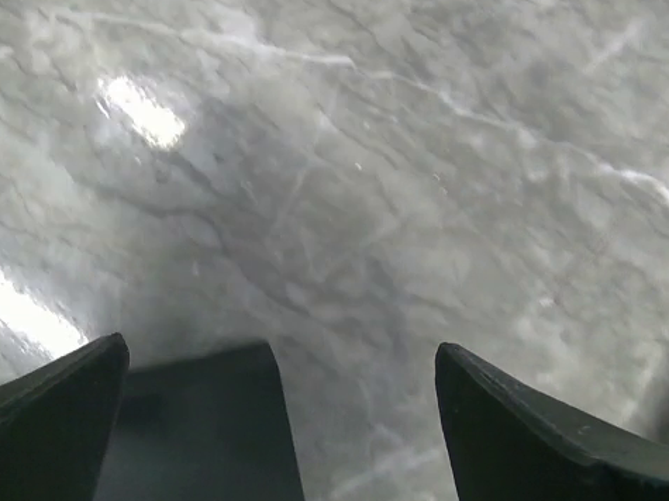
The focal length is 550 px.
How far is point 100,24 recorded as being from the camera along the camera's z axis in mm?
169

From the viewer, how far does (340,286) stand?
20.0 cm

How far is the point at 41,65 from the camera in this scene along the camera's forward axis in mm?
167

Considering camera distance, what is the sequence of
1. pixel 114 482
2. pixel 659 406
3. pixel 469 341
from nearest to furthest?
1. pixel 114 482
2. pixel 469 341
3. pixel 659 406

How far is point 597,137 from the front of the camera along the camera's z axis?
21.6 centimetres

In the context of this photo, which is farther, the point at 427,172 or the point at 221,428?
the point at 427,172

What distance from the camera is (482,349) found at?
0.715 feet

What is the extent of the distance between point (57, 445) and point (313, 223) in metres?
0.113

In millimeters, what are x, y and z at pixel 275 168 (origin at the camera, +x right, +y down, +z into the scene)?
(-20, -28, 188)

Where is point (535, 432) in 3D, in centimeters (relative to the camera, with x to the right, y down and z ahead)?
(3.1, 2.8, 8.6)

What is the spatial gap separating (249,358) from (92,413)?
0.071 meters

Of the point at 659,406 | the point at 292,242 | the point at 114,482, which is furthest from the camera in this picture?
the point at 659,406

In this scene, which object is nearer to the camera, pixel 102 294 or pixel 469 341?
pixel 102 294

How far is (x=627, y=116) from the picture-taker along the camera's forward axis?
0.218 metres

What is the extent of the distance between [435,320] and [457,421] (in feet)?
0.279

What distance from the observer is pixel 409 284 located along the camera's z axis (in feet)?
0.678

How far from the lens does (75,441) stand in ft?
0.367

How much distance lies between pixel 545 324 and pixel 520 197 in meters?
0.053

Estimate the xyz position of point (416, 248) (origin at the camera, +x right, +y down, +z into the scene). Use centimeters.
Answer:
(3.0, -0.1, 20.5)

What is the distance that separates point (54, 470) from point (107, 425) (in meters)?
0.030

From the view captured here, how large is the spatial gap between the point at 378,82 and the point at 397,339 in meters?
0.093

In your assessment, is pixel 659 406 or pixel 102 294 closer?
pixel 102 294

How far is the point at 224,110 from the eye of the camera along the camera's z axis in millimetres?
182
